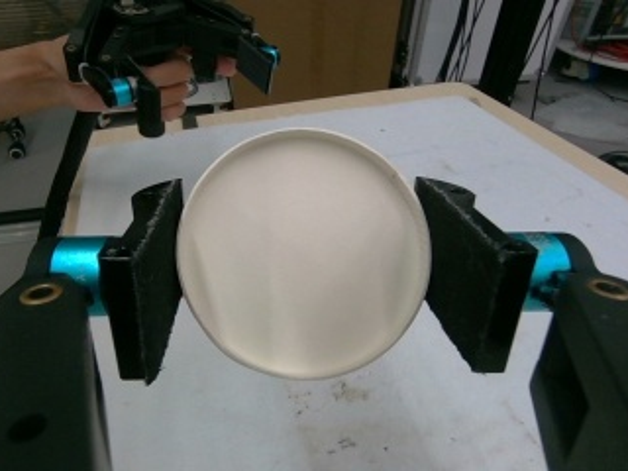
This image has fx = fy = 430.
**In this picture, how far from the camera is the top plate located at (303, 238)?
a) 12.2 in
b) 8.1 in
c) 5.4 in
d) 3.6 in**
d) 3.6 in

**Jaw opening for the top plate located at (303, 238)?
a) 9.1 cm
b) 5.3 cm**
b) 5.3 cm

